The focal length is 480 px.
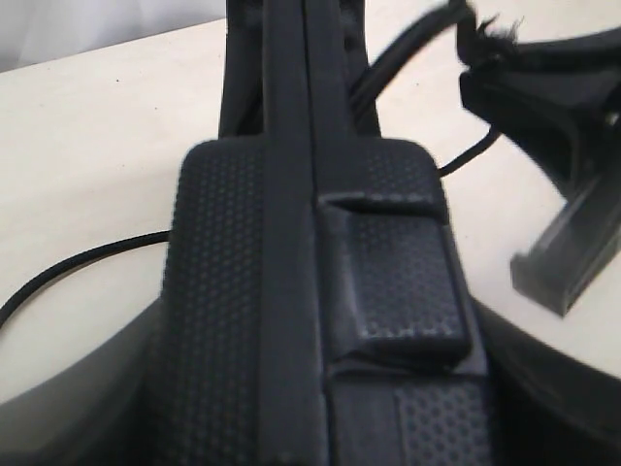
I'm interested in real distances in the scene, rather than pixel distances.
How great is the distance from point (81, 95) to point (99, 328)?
0.207m

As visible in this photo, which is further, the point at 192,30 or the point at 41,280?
the point at 192,30

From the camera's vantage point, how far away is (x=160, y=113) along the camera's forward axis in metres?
0.402

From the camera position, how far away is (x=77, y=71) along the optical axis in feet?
1.347

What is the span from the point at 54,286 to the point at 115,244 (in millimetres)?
43

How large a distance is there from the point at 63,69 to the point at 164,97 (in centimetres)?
8.6

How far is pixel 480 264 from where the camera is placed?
37.2 centimetres

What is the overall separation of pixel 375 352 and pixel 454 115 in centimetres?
43.8

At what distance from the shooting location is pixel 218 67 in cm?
45.1

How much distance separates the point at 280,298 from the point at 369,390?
0.021 meters

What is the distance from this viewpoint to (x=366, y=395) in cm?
7.8

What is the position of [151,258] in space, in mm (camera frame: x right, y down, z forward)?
(-104, 32, 320)

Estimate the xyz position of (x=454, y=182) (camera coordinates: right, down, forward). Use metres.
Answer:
(0.128, -0.026, 0.421)

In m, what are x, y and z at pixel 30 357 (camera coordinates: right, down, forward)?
(-0.155, 0.082, 0.270)

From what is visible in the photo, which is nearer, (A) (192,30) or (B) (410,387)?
(B) (410,387)

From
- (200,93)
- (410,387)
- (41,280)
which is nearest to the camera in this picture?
(410,387)

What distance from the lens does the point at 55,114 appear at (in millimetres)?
379

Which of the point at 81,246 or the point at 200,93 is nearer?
the point at 81,246

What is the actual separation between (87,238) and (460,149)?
0.324 metres

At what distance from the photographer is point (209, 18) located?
1.610 feet

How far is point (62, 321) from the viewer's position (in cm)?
28.5

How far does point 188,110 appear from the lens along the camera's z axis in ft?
1.346

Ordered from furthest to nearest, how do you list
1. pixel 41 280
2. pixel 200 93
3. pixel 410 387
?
pixel 200 93 > pixel 41 280 > pixel 410 387
